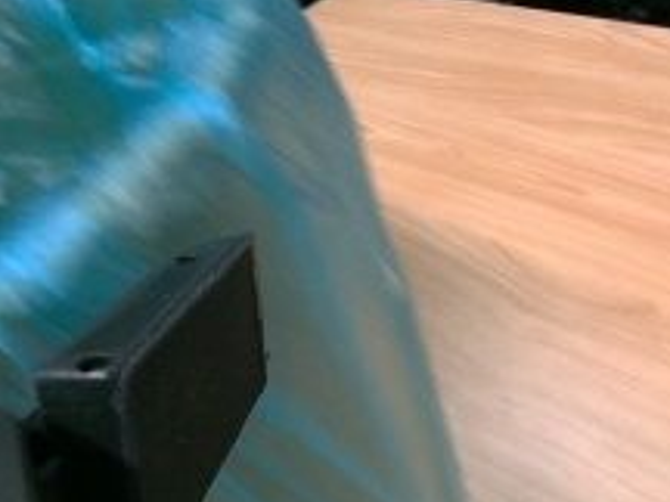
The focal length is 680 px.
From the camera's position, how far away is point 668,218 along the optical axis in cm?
33.3

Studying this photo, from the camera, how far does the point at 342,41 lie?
0.619 metres

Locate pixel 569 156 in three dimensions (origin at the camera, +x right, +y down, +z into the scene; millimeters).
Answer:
(144, -59, 398)

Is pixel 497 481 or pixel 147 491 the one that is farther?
pixel 497 481

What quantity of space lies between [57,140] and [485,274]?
0.205 m

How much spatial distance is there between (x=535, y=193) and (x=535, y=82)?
0.418 feet

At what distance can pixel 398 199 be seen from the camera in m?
0.421

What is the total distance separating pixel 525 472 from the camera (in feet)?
0.865

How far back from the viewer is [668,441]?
251mm

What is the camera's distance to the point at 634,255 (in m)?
0.324

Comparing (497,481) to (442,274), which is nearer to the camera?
(497,481)

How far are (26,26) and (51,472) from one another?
8.60 inches

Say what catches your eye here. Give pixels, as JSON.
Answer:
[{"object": "blue bag", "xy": [63, 258]}]

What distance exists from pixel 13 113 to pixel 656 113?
1.136 feet

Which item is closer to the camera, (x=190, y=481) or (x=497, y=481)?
(x=190, y=481)

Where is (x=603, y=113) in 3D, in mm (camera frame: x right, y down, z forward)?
(175, -91, 418)

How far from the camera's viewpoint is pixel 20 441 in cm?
6.7

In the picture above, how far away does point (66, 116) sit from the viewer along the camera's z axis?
0.262 metres
